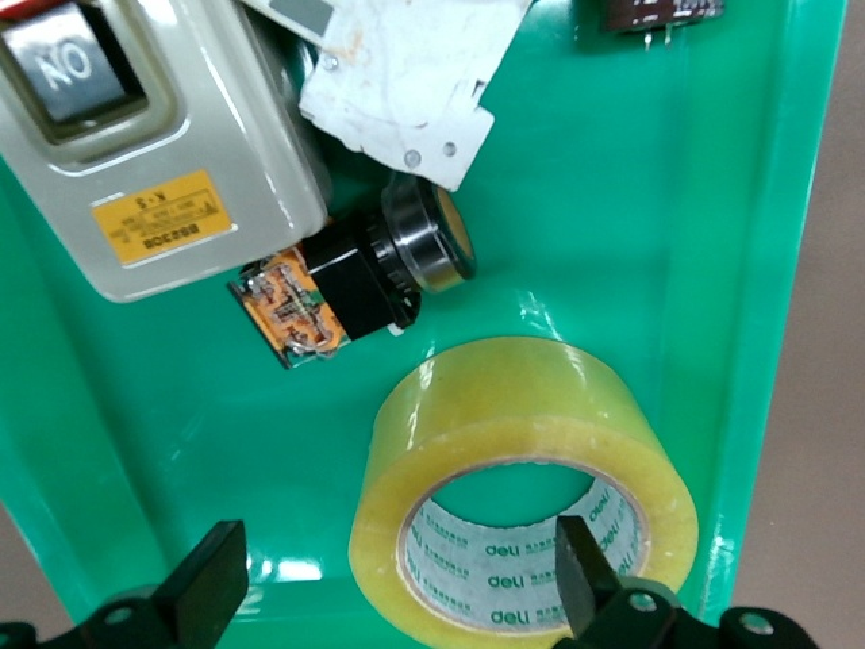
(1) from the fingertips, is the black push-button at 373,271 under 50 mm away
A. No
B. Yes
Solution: A
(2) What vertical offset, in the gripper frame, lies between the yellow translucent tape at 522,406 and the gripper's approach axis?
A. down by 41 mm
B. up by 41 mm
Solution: B
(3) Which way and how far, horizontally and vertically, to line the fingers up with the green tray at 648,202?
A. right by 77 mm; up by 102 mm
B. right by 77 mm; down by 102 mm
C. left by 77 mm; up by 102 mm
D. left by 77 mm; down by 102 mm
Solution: A
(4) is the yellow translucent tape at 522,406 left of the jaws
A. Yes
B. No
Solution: B
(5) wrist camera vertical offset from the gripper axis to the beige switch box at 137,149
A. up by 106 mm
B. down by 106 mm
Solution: A
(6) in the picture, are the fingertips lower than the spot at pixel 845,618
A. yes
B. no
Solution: B
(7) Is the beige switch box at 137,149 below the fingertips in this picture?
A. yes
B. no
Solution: B
